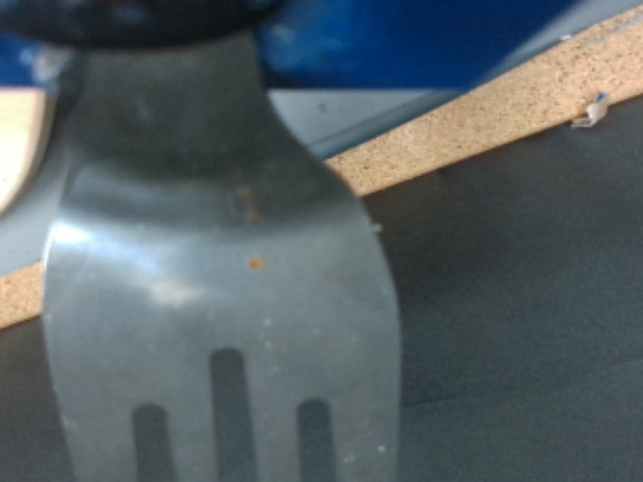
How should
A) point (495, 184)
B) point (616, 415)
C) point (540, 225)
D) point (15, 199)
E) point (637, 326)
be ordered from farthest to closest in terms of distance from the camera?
point (495, 184)
point (540, 225)
point (637, 326)
point (616, 415)
point (15, 199)

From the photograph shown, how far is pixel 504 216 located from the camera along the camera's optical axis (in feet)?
1.169

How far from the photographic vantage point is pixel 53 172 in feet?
0.462

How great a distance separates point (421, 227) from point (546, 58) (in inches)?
4.95

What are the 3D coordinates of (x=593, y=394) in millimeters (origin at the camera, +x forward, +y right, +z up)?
(246, 103, -58)

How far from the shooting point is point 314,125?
140mm

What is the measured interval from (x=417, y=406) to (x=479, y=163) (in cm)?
19.1

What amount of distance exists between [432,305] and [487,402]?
0.227 feet

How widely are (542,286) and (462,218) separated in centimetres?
7.9

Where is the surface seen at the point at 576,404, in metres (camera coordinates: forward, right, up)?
(0.246, 0.096, -0.062)

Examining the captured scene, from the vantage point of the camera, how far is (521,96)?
0.399 metres

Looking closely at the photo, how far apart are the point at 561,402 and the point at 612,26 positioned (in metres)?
0.240

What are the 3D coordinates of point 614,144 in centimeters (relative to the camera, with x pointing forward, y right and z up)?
(36.9, 16.6, 5.5)

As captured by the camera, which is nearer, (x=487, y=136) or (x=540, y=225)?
(x=540, y=225)

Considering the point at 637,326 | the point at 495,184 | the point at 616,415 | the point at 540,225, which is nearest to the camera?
the point at 616,415

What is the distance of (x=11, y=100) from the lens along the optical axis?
11.5 centimetres

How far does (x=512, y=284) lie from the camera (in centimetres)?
31.1

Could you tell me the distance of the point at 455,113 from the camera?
40.5 cm

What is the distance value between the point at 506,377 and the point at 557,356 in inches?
0.88

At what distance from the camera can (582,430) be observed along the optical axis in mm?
236

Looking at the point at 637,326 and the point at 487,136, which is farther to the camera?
the point at 487,136

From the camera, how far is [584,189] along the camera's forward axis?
34.8 centimetres

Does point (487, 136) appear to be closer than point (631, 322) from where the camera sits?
No
